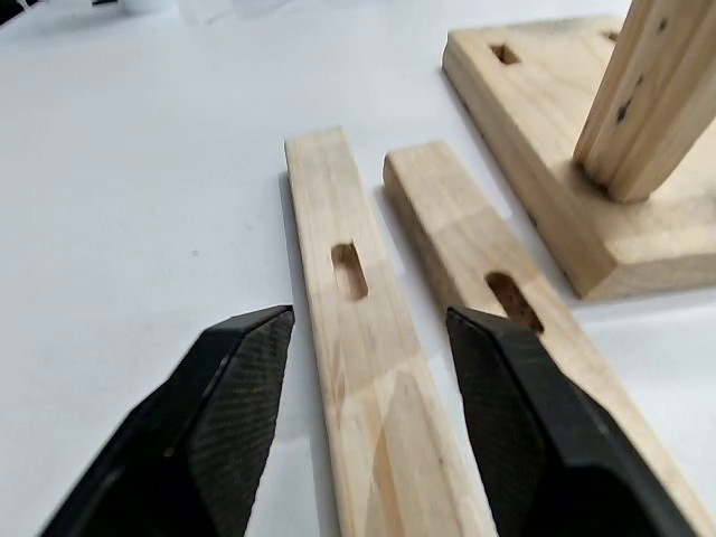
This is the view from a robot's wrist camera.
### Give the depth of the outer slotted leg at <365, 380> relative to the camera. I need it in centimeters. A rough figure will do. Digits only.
11

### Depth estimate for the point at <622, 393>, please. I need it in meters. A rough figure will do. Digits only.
0.10

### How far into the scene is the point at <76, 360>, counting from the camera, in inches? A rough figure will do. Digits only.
6

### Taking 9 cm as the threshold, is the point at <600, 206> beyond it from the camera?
yes

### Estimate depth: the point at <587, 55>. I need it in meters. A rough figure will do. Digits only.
0.22

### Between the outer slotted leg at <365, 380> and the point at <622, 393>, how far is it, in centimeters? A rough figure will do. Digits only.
8

